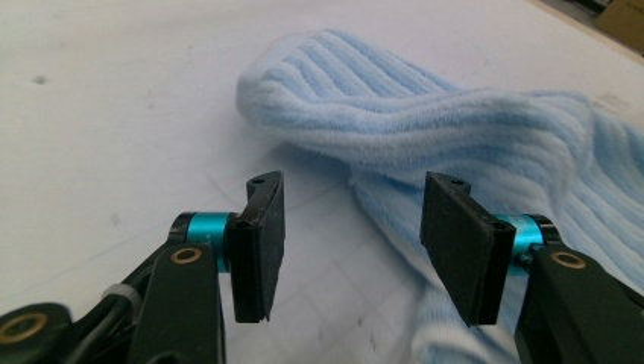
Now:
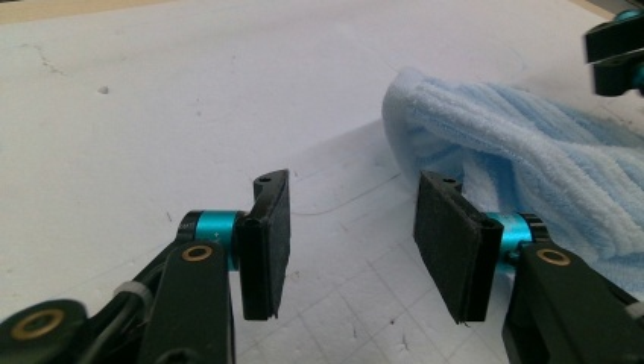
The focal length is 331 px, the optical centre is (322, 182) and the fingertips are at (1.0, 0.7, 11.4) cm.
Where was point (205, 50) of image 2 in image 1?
[159, 38]
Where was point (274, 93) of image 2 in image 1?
[235, 84]
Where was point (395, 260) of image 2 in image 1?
[362, 257]
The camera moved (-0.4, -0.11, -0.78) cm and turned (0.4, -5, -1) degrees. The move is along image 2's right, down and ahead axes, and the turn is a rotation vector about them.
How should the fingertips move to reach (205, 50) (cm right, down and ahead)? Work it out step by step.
Same point in image 1: (159, 38)
Lens distortion: small
Without the rotation = (159, 38) rotated by (-0.4, 5, 1) degrees = (196, 44)
Parallax in x = 196 - 205 = -9 px, too small to triangulate
Estimated depth: about 23.6 cm
Right of the camera = (x - centre x) * depth / focal length = (205 - 322) * 23.6 / 331 = -8.3 cm
Down from the camera = (y - centre y) * depth / focal length = (50 - 182) * 23.6 / 331 = -9.4 cm
From the fingertips = (right, down, depth) - fingertips = (-8.3, -9.4, 23.6) - (1.0, 0.7, 11.4) = (-9.3, -10.1, 12.2) cm
Is that point where the fingertips would close? no
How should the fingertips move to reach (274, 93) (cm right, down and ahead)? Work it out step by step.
Same point in image 1: (235, 84)
Lens distortion: small
Without the rotation = (235, 84) rotated by (-0.4, 5, 1) degrees = (267, 87)
Parallax in x = 267 - 274 = -7 px, too small to triangulate
Estimated depth: about 21.8 cm
Right of the camera = (x - centre x) * depth / focal length = (274 - 322) * 21.8 / 331 = -3.2 cm
Down from the camera = (y - centre y) * depth / focal length = (93 - 182) * 21.8 / 331 = -5.9 cm
From the fingertips = (right, down, depth) - fingertips = (-3.2, -5.9, 21.8) - (1.0, 0.7, 11.4) = (-4.2, -6.6, 10.4) cm
Is that point where the fingertips would close? no
